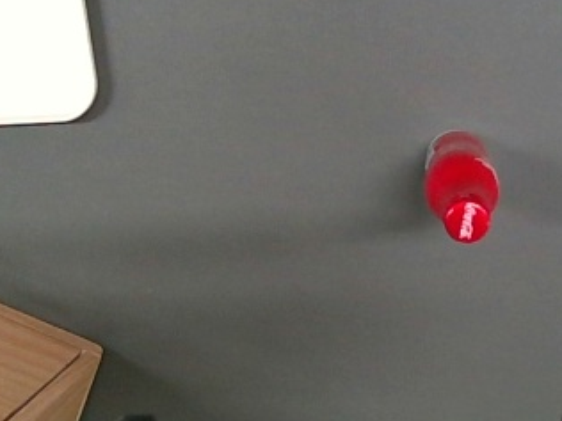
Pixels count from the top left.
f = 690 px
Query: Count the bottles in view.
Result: One bottle
Query: Give me the range from the camera to the surface at (x=509, y=226). [metres]
Result: It's about 0.580 m away.
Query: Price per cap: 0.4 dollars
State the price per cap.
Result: The price per cap is 0.4 dollars.
Query: I need to know: is the red bottle at (x=461, y=190) nearer the camera than the surface at (x=61, y=217) is? Yes or no?
Result: Yes
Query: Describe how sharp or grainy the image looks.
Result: Slightly soft and grainy
Query: Between the red bottle at (x=461, y=190) and the surface at (x=153, y=63), what's the distance? [metres]
Result: Roughly 0.310 m.
Query: Find the distance between the surface at (x=479, y=142) and the camera. [metres]
Result: Close to 0.537 m.
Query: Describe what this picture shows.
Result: A red bottle with a red cap stands on a grey surface, with a white rounded-corner object at the top left and a wooden object at the bottom left.
